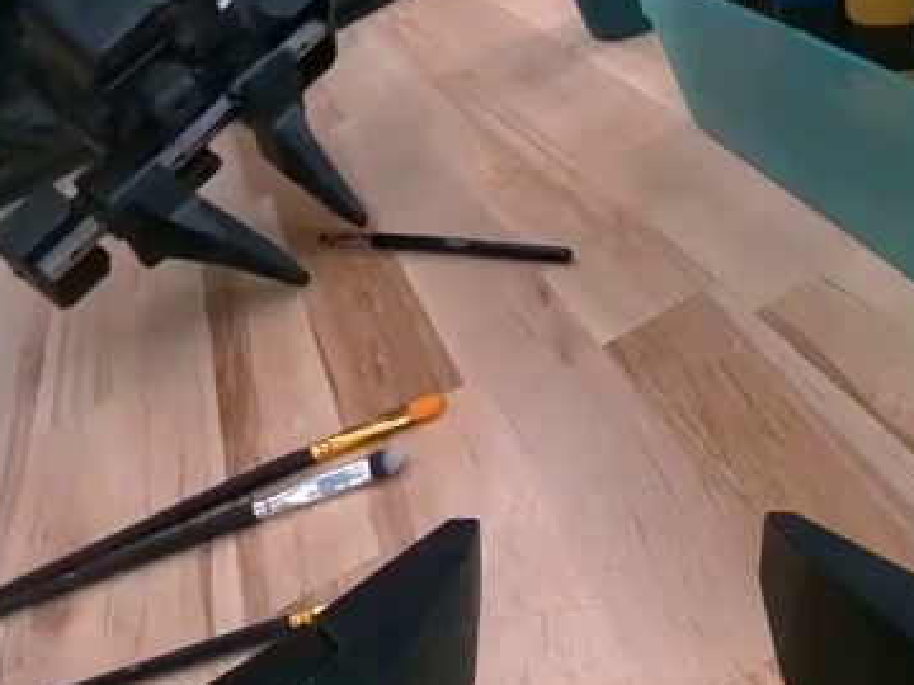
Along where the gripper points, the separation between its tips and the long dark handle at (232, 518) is 0.139 metres.
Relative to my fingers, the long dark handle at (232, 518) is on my left.
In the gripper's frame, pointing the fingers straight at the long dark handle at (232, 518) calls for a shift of 0.116 metres left and 0.072 metres down.
